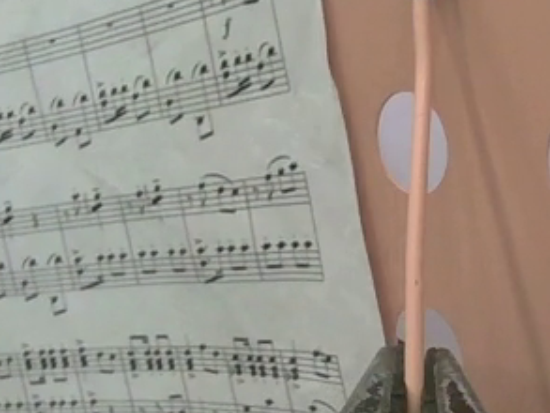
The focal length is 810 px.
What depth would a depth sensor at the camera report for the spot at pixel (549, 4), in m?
Approximately 0.138 m.
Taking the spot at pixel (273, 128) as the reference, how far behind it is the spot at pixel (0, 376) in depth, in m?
Approximately 0.071 m.
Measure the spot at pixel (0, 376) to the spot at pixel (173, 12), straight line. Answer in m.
Approximately 0.129 m.
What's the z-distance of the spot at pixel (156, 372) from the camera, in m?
Approximately 0.235 m.
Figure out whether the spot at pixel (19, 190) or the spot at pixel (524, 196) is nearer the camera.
The spot at pixel (524, 196).
